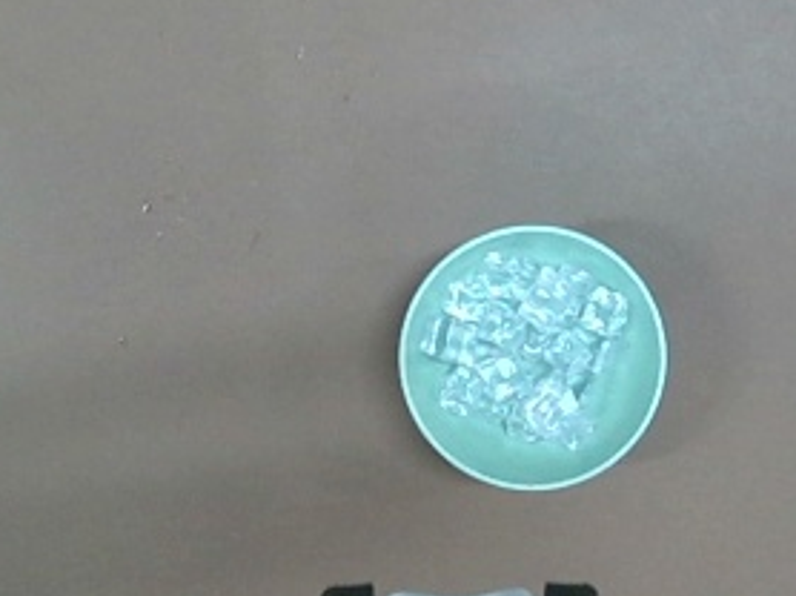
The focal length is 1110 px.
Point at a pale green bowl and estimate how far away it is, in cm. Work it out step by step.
Pixel: (628, 393)
Edges: (399, 358), (665, 358)
Apparent size = 665 - 399 = 266 px
Real size ≈ 13.7 cm
Distance from the camera = focal length × real size / apparent size = 1110 × 13.7 / 266 = 57.2 cm
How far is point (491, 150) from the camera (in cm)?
60.6
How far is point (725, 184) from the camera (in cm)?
60.7
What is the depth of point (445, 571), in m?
0.619
